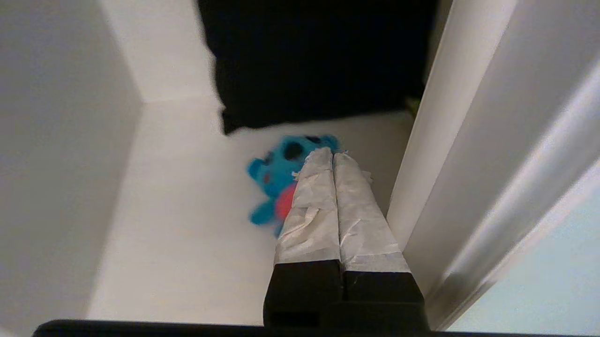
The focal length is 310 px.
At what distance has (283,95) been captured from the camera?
438 mm

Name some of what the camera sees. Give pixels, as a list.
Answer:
- off-white shelf (187,211)
- teal monster toy (274,173)
